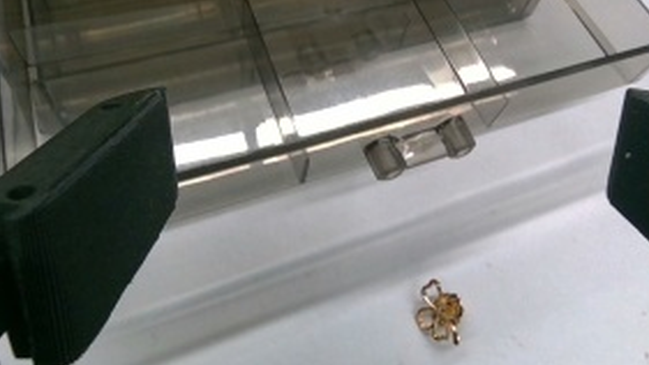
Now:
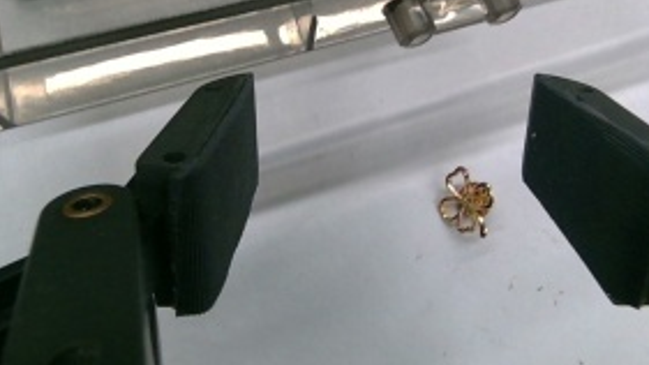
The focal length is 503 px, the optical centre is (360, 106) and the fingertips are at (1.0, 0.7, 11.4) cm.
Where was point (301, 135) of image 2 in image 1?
[292, 253]
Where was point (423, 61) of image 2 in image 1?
[399, 184]
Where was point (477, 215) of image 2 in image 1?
[451, 324]
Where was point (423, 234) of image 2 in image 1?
[403, 343]
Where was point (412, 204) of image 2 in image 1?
[392, 315]
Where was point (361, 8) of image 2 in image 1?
[345, 150]
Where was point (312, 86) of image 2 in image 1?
[302, 209]
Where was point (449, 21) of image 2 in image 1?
[417, 158]
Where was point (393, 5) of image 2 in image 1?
[371, 147]
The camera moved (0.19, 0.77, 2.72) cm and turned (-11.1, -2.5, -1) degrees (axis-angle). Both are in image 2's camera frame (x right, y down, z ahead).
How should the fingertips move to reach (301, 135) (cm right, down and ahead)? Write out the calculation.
In image 1: (292, 253)
Lens distortion: small, but the shift is too small to rely on once the turn is undone
Depth ≈ 16.0 cm
Right of the camera = (x − centre x) × depth / focal length = (301 − 360) × 16.0 / 503 = -1.9 cm
Down from the camera = (y − centre y) × depth / focal length = (135 − 106) × 16.0 / 503 = 0.9 cm
From the fingertips = (right, down, depth) − fingertips = (-1.9, 0.9, 16.0) − (1.0, 0.7, 11.4) = (-2.9, 0.2, 4.6) cm
Between the fingers? no
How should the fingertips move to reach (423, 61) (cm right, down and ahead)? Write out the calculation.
In image 1: (399, 184)
Lens distortion: small
Without the rotation = (399, 184) rotated by (11.1, 2.5, 1) degrees = (420, 87)
Disparity in y = 87 − 61 = 26 px
Pixels from centre = 87 − 106 = -19 px
Depth = (focal length × move down − pixels from centre × move ahead) / disparity = (503 × 0.77 − (-19) × 2.72) / 26 = (387.31 − (-51.68)) / 26 = 438.99 / 26 = 16.9 cm
Right of the camera = (x − centre x) × depth / focal length = (423 − 360) × 16.9 / 503 = 2.1 cm
Down from the camera = (y − centre y) × depth / focal length = (61 − 106) × 16.9 / 503 = -1.5 cm
From the fingertips = (right, down, depth) − fingertips = (2.1, -1.5, 16.9) − (1.0, 0.7, 11.4) = (1.1, -2.2, 5.5) cm
Between the fingers? no
